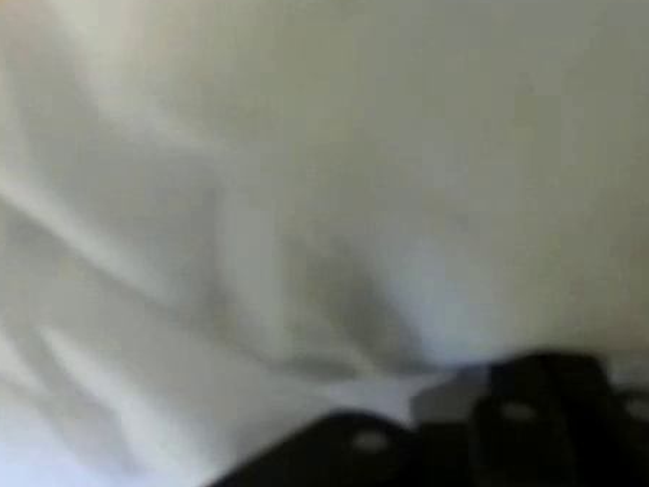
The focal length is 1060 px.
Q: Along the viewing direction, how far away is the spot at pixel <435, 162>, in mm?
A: 142 millimeters.
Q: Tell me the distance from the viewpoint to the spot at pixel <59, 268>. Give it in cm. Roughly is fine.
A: 15 centimeters.
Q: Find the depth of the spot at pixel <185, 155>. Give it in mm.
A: 145 millimeters.
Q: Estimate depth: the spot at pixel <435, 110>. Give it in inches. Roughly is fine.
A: 6 inches.
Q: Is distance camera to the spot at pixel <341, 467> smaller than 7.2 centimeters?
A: No.
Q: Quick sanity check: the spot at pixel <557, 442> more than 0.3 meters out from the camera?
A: No.
